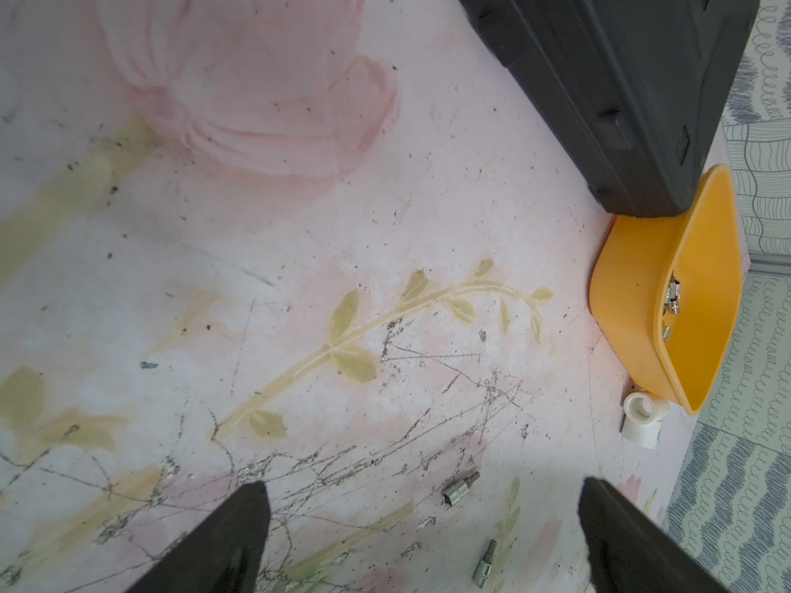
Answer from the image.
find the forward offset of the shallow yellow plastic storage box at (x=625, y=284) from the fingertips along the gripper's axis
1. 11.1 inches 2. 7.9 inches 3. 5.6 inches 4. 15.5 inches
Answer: 2. 7.9 inches
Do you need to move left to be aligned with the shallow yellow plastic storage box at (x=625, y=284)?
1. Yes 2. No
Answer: 2. No
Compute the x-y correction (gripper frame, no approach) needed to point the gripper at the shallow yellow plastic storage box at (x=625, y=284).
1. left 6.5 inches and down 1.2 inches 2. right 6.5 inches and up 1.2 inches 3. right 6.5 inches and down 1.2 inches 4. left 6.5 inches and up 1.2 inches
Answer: 3. right 6.5 inches and down 1.2 inches
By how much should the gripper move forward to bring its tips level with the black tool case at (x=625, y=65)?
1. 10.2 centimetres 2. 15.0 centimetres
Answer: 2. 15.0 centimetres
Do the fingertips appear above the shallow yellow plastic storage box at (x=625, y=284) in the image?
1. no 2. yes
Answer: 1. no
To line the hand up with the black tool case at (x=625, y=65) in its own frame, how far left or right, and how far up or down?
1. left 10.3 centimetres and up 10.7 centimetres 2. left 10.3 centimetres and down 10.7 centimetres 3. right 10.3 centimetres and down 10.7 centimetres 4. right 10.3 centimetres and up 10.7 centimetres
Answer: 4. right 10.3 centimetres and up 10.7 centimetres
